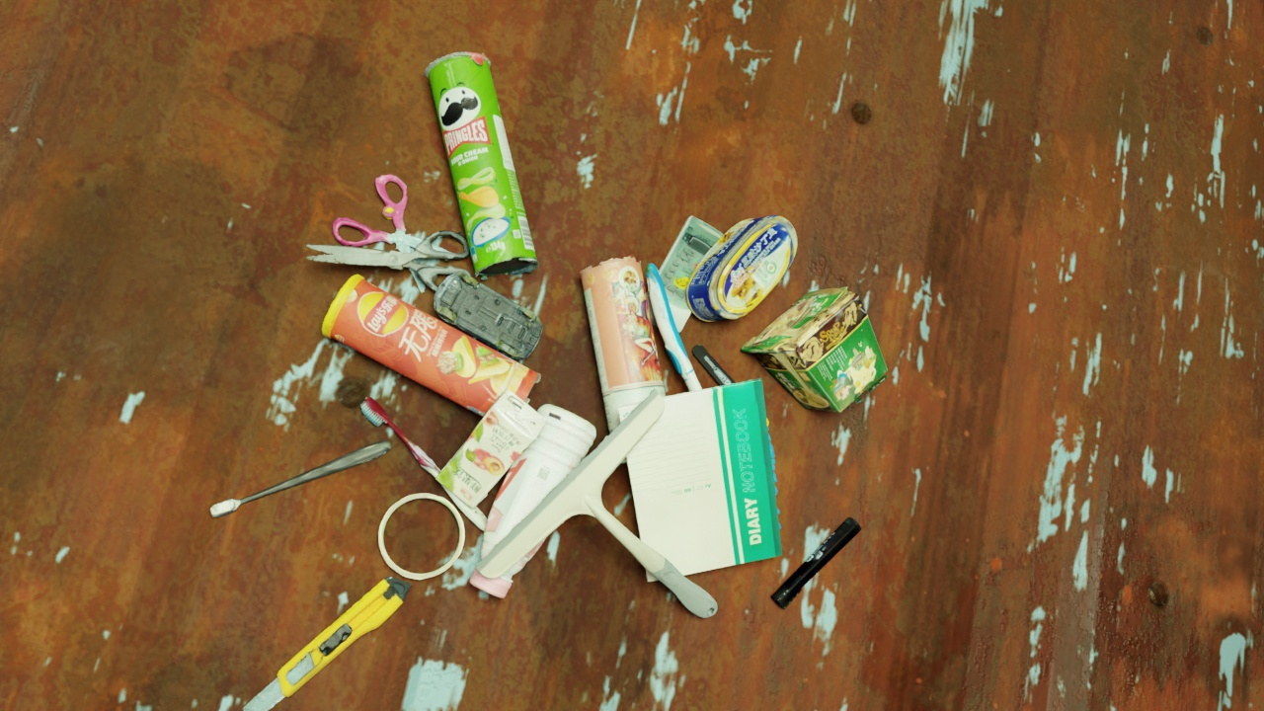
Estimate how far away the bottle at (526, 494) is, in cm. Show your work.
Opposite edges: (572, 412), (484, 592)
Physical size across the line of sight ≈ 20.6 cm
Size in the image = √((572 − 484)² + (592 − 412)²) = 200 px
Focal length ≈ 910 px
Distance from the camera = focal length × physical size / size in the image = 910 × 20.6 / 200 = 93.7 cm
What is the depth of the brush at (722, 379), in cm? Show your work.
Opposite edges: (647, 289), (774, 481)
Physical size across the line of sight ≈ 25.1 cm
Size in the image = √((774 − 647)² + (481 − 289)²) = 230 px
Distance from the camera = focal length × physical size / size in the image = 910 × 25.1 / 230 = 99.3 cm
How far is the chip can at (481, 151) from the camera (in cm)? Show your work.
Opposite edges: (453, 52), (508, 274)
Physical size across the line of sight ≈ 24.6 cm
Size in the image = √((508 − 453)² + (274 − 52)²) = 229 px
Distance from the camera = focal length × physical size / size in the image = 910 × 24.6 / 229 = 97.8 cm
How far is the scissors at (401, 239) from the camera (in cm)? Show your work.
Opposite edges: (376, 177), (462, 257)
Physical size across the line of sight ≈ 12.6 cm
Size in the image = √((462 − 376)² + (257 − 177)²) = 117 px
Distance from the camera = focal length × physical size / size in the image = 910 × 12.6 / 117 = 98.0 cm
